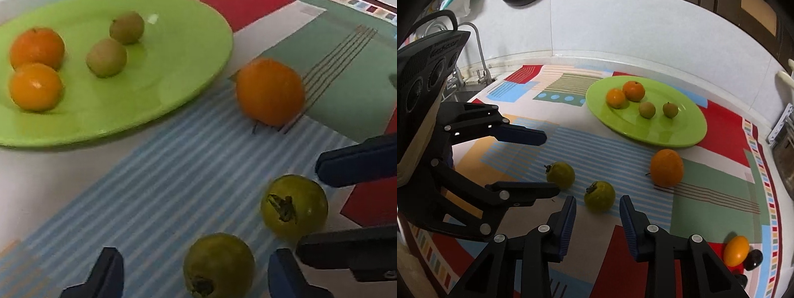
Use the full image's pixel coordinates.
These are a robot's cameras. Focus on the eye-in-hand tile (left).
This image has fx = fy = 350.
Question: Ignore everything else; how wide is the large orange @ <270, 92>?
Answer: roughly 4.1 cm

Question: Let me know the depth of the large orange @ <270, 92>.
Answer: 17.9 cm.

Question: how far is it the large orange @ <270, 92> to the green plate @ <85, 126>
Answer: It's about 9.9 cm.

